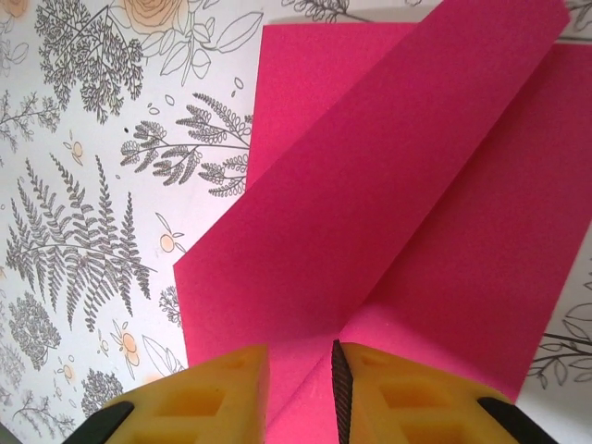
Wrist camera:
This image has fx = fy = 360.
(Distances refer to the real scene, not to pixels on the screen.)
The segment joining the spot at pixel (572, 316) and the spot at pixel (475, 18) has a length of 0.070 meters.
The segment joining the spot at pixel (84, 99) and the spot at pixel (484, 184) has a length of 0.172 meters.
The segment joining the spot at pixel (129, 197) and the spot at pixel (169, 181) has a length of 0.030 meters.
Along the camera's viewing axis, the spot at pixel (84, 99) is 0.167 meters out.
